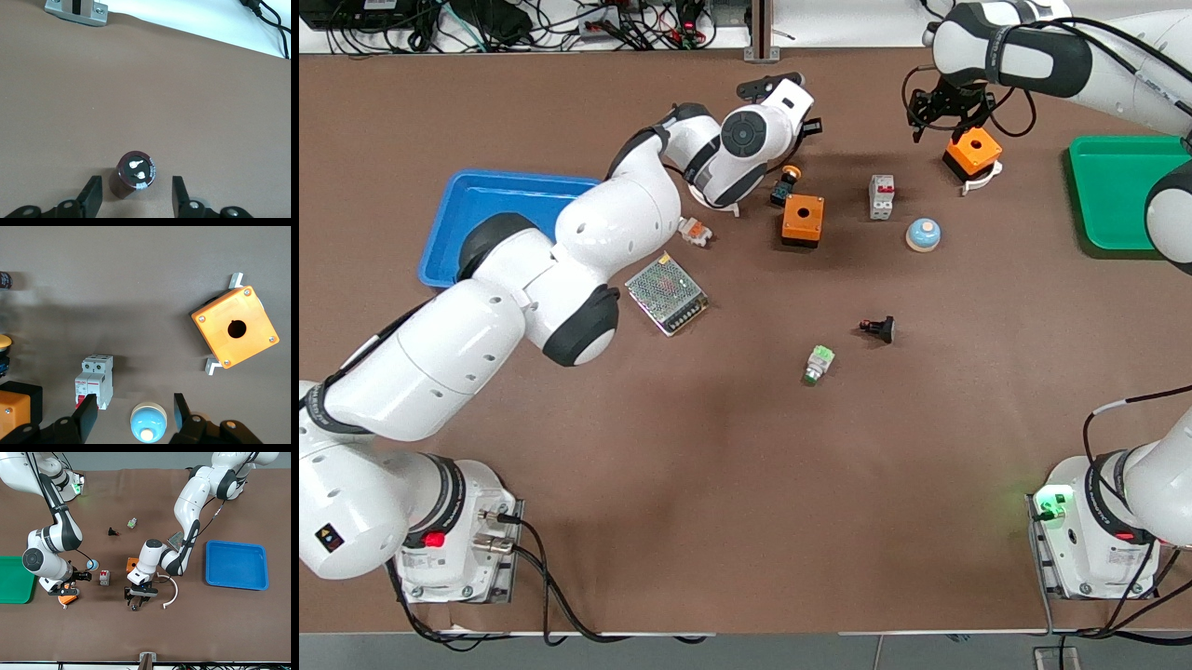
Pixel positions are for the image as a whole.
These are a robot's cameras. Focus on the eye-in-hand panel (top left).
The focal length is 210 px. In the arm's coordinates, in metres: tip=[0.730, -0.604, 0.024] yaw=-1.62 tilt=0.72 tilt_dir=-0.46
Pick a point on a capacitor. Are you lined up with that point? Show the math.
Capacitor: pixel (135, 174)
Going straight down, the gripper lands at: (136, 193)
Offset right in the image ≈ -0.007 m
Offset up in the image ≈ 0.011 m
Image right, in the arm's axes = (cos(yaw), sin(yaw)) = (cos(-1.62), sin(-1.62)) = (-0.049, -0.999)
Image up, in the arm's axes = (-sin(yaw), cos(yaw)) = (0.999, -0.049)
Move = offset right × image right + offset up × image up = -0.007 × (-0.049, -0.999) + 0.011 × (0.999, -0.049) = (0.011, 0.006) m
Goal = tip + move = (0.730, -0.604) + (0.011, 0.006) = (0.741, -0.598) m
Distance to move = √(0.011² + 0.006²) = 0.013 m
Lined up (within 0.02 m)? 0.013 < 0.02, so yes
